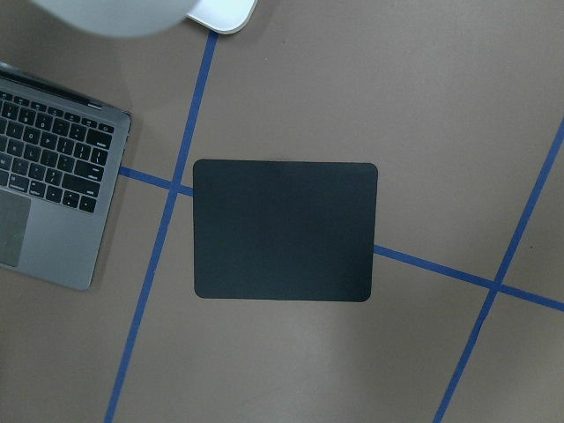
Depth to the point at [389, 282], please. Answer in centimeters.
48.1 centimeters
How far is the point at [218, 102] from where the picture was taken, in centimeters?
44.7 centimeters
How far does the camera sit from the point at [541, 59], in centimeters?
43.7 centimeters
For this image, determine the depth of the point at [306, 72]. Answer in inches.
17.4 inches
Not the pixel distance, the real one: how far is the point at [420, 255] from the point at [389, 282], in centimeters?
4.8 centimeters
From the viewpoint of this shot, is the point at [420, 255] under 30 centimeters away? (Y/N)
N
